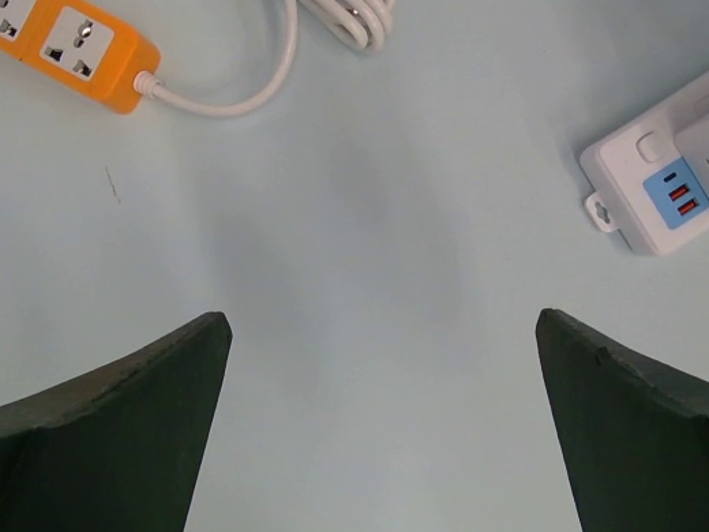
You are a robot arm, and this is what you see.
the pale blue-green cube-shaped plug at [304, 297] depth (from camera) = Not in frame.
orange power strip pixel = [51, 32]
